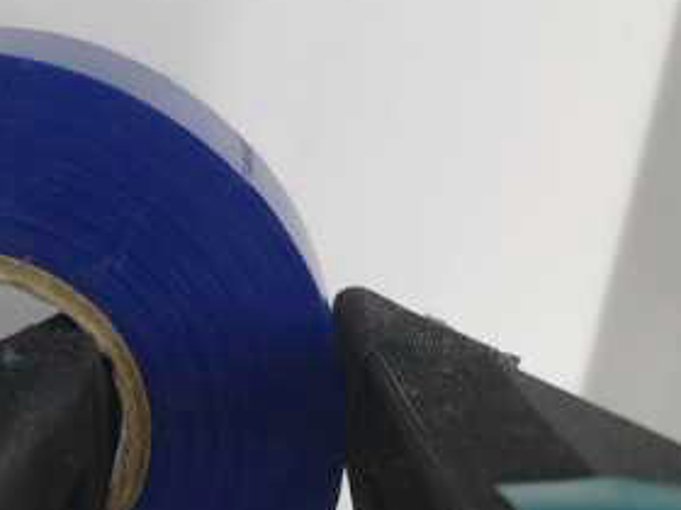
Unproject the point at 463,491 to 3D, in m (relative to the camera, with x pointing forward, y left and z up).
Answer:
(0.104, -0.008, -0.016)

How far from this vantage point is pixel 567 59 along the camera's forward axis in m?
0.192

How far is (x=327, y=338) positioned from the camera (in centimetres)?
13.9

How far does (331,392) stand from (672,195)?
2.82 inches

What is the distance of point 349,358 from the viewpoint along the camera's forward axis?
144 millimetres

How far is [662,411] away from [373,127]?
0.051 m

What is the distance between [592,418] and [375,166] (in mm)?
76

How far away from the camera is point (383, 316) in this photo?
0.155 m

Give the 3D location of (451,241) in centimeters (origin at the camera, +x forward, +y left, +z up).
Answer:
(19.5, -1.4, 0.2)

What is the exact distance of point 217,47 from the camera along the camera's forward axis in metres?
0.190

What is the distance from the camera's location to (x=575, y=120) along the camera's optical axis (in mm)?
193

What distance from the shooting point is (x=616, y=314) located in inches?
7.76

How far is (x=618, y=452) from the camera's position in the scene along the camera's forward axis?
0.366 ft

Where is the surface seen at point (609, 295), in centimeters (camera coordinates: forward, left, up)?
(19.7, -3.3, -0.5)

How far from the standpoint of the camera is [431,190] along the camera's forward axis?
0.635 ft

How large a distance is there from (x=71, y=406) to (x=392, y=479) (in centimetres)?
2.7
